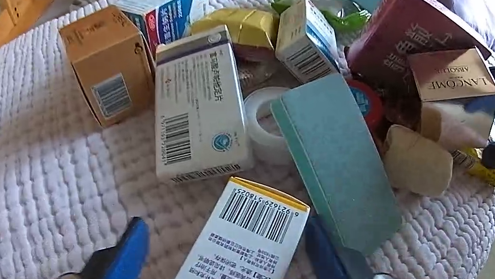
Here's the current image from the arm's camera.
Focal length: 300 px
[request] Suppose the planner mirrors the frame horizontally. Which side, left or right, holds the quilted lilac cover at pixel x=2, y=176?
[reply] right
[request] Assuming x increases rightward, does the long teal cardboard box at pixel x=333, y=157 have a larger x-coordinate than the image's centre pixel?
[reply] yes
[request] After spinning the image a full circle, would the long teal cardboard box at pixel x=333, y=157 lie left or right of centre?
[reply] right
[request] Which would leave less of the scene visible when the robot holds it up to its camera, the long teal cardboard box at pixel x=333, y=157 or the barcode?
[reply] the long teal cardboard box
